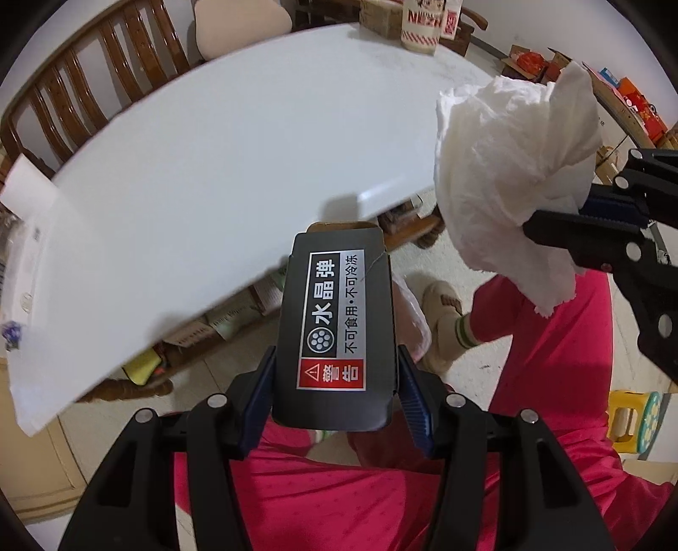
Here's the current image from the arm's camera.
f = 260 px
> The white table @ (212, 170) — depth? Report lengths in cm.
22.8 centimetres.
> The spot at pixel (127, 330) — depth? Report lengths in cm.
18.2 centimetres.
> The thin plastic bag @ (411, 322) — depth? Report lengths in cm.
49.5 centimetres.
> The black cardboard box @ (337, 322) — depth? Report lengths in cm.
10.9 centimetres.
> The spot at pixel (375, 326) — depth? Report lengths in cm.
10.7 centimetres.
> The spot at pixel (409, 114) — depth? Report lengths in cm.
25.1 centimetres.
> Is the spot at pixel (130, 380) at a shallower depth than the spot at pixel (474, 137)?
No.
